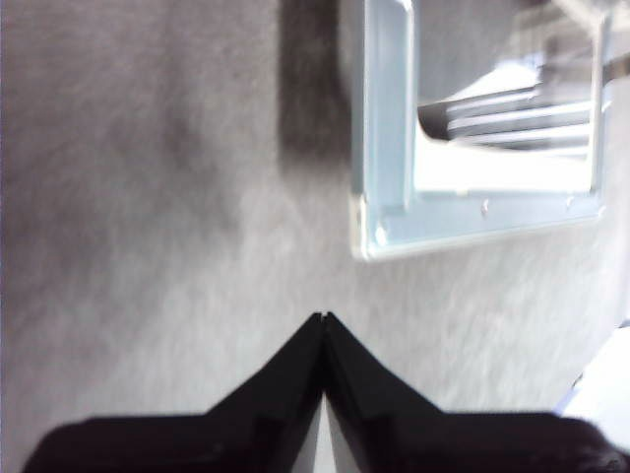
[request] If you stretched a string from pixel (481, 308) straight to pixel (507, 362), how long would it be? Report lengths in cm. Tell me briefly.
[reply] About 7.8 cm, straight-line.
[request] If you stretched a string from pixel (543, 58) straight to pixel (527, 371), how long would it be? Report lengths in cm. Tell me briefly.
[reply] About 26.6 cm, straight-line.
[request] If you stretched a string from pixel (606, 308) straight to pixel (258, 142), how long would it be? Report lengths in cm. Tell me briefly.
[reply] About 61.4 cm, straight-line.
